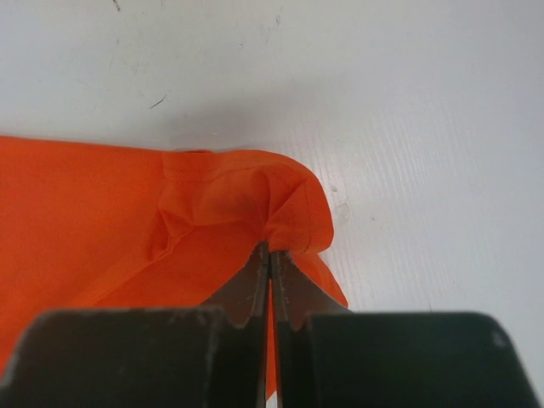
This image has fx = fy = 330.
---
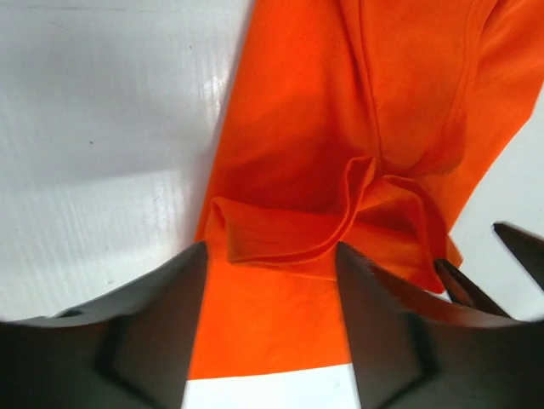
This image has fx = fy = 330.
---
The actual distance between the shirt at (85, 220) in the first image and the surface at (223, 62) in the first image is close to 14.1 centimetres.
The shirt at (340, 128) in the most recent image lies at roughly 20.8 centimetres from the camera.
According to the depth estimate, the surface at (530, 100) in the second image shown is 27.1 centimetres from the camera.
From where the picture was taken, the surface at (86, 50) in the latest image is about 14.9 centimetres away.
